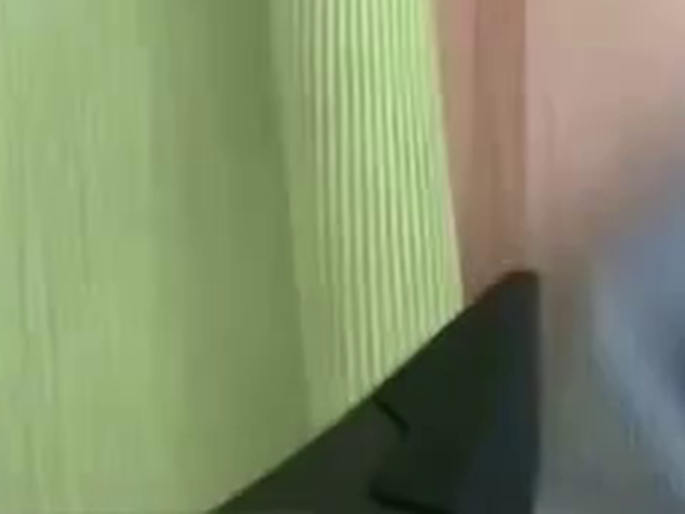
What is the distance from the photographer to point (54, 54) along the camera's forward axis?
0.612 feet

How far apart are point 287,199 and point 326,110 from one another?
1.8 centimetres

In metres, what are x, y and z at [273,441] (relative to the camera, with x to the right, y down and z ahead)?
(-0.010, 0.032, 0.177)

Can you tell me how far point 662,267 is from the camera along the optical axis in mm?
166

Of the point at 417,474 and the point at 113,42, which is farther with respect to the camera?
the point at 113,42

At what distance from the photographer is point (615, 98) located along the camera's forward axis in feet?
0.629

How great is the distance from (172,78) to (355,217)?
43 millimetres

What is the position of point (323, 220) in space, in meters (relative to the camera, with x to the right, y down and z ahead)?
(-0.003, -0.007, 0.180)

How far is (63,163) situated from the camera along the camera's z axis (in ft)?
0.602

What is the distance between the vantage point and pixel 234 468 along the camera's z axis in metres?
0.177

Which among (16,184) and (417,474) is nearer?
(417,474)

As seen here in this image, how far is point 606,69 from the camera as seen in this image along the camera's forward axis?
0.193m

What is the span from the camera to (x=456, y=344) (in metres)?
0.085

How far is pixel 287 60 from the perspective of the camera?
0.609 feet

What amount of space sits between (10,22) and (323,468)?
0.145 m

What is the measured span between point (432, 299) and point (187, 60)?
0.064 metres

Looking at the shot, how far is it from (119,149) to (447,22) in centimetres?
6.6

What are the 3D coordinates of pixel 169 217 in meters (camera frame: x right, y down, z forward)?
(-0.029, -0.008, 0.183)

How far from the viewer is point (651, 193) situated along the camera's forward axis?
18.9cm

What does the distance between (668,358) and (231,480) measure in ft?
0.254
